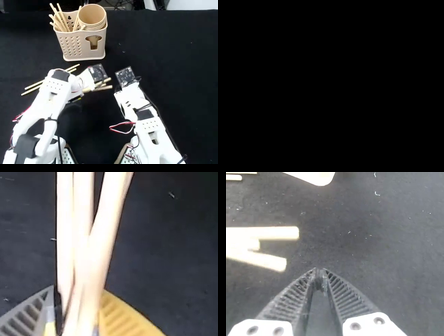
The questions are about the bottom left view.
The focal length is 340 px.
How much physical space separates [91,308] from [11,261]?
63 mm

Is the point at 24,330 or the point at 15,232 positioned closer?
the point at 24,330

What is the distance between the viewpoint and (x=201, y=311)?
17.4 cm

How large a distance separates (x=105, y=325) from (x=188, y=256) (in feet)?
0.223

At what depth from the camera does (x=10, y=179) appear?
156 mm

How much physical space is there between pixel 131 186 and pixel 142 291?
0.053m

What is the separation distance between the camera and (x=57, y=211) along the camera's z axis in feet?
0.524

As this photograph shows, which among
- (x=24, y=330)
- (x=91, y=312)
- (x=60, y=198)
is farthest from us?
(x=60, y=198)

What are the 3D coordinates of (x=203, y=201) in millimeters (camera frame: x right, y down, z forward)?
(42, -23, 155)

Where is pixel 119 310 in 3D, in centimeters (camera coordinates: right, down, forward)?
(0.4, 1.9, 11.8)

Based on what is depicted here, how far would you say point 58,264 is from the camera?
16.8 centimetres

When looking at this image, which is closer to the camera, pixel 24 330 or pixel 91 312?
pixel 24 330

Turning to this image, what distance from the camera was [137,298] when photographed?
0.571 feet

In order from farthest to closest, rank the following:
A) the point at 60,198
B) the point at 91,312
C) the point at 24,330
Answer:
1. the point at 60,198
2. the point at 91,312
3. the point at 24,330

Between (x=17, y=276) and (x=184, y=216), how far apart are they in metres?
0.087

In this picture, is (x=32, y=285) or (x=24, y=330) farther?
(x=32, y=285)

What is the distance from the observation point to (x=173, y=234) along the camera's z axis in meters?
0.161

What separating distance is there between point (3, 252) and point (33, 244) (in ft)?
0.055

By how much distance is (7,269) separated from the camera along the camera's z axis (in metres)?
0.173

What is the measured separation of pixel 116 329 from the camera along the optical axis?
0.109 metres

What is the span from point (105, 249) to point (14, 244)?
0.068 meters

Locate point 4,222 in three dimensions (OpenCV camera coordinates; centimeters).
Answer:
(-5.1, -1.5, 16.4)

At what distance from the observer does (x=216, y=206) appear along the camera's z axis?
0.155m
